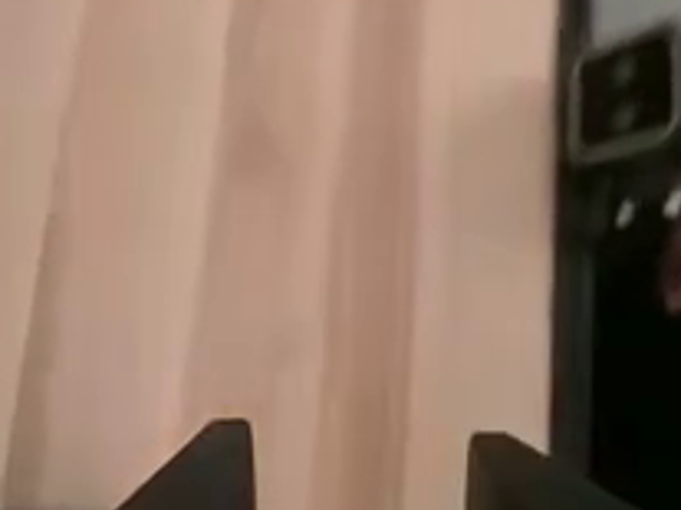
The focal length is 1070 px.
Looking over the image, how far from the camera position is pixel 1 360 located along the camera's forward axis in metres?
0.256

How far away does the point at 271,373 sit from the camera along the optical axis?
0.994 ft

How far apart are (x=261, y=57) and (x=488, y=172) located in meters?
0.095

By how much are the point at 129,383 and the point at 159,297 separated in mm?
25

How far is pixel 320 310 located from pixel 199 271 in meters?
0.042

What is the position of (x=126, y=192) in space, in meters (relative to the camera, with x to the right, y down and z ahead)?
(-0.059, -0.017, 0.288)

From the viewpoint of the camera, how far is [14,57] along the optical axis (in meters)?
0.275

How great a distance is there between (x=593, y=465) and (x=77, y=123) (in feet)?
0.702

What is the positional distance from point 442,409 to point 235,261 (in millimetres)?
86

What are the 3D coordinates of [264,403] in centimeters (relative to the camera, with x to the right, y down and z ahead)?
(-2.2, 4.2, 30.0)

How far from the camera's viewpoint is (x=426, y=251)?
35.0 centimetres

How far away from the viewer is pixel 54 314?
26.7cm

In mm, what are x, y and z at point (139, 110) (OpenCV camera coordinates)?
(-56, -40, 295)

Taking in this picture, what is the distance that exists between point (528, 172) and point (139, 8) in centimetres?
15.5

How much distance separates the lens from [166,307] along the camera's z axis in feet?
0.942

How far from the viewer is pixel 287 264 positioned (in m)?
0.315

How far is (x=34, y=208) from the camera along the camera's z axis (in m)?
0.270

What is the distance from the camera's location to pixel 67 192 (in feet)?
0.907
